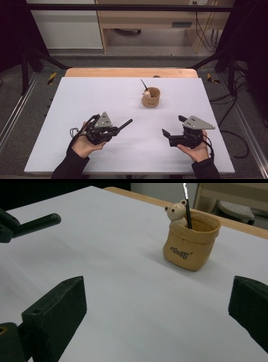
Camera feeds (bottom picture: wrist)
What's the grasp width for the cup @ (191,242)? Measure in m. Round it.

0.07 m.

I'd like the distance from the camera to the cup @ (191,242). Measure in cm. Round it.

24 cm.

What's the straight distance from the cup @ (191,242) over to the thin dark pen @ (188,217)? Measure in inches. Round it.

2 in.

